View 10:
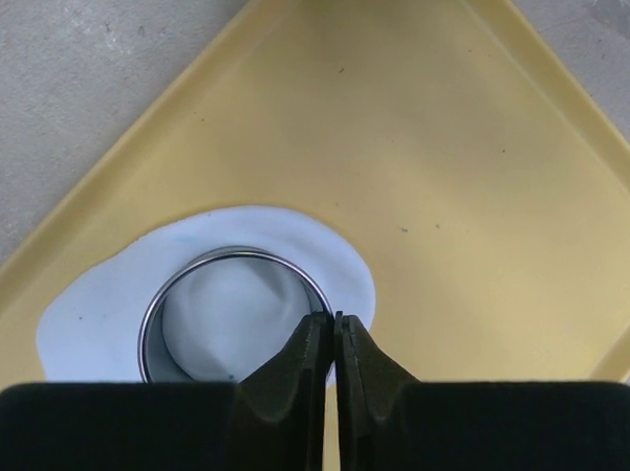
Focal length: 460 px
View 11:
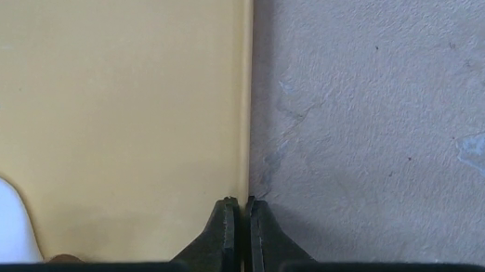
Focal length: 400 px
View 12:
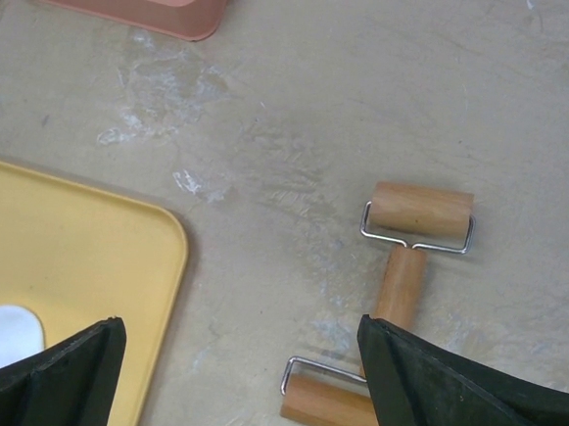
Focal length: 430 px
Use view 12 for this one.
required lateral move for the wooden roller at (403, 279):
Right.
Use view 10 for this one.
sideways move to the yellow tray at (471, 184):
2in to the right.
